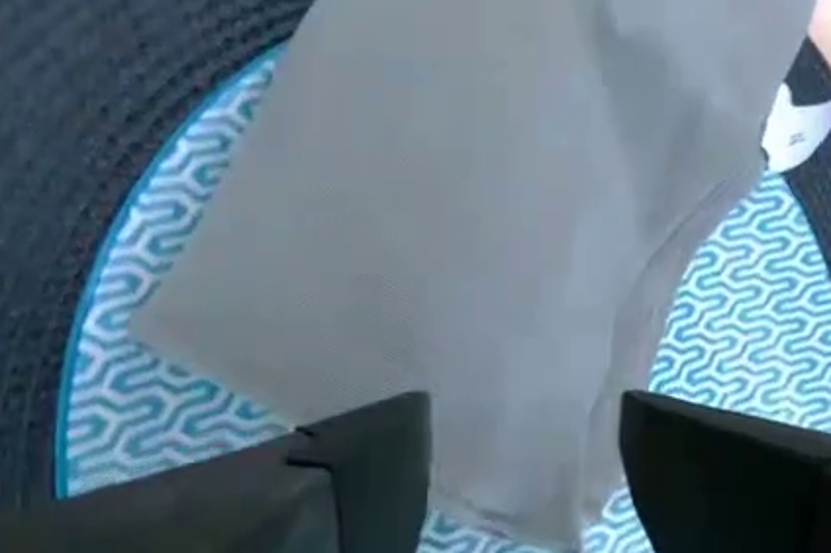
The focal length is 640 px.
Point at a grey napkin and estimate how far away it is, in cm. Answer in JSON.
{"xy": [496, 216], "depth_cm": 15.1}
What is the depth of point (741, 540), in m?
0.071
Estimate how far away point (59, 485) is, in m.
0.127
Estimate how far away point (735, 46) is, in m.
0.182
